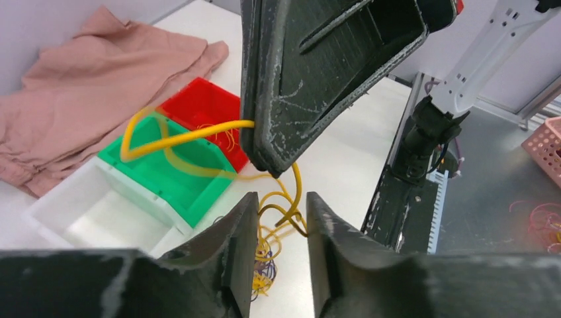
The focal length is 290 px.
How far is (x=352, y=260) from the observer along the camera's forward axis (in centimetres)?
6.1

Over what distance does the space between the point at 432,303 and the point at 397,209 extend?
558 millimetres

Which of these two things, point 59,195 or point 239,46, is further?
point 239,46

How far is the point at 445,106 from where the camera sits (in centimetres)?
49.9

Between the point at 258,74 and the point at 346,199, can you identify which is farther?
the point at 346,199

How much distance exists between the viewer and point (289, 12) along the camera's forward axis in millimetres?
81

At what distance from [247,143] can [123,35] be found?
0.76 m

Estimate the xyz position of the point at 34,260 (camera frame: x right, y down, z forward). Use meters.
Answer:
(-0.029, 0.012, 0.033)

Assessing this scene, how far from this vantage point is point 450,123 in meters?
0.51

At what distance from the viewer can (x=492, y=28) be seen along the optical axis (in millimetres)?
401

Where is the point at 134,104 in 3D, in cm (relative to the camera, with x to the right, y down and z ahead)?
(-30.5, -11.3, 57.5)

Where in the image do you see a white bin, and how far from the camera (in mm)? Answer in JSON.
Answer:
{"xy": [79, 212], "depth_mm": 444}

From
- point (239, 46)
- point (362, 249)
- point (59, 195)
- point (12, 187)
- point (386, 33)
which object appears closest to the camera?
point (362, 249)

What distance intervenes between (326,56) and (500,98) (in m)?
0.90

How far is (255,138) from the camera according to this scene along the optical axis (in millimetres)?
80

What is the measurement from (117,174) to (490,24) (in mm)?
582

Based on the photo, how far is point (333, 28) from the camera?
0.09 metres

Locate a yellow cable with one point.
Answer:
(178, 138)

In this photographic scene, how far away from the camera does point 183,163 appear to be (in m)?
0.53
